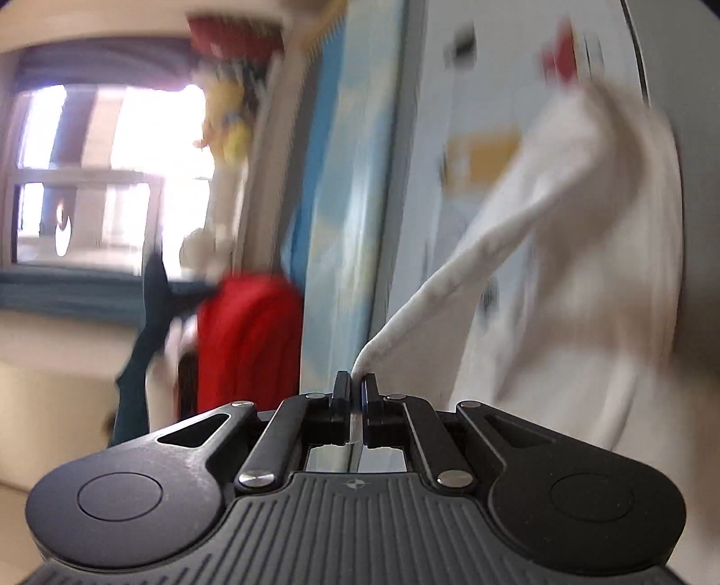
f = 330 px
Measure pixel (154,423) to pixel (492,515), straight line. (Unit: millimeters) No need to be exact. 962 mm or so.
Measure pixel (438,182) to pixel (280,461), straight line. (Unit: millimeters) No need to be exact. 356 mm or so.
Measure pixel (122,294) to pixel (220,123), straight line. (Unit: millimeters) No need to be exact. 1086 mm or so.
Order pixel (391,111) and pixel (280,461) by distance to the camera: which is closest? Pixel (280,461) is closer to the camera.
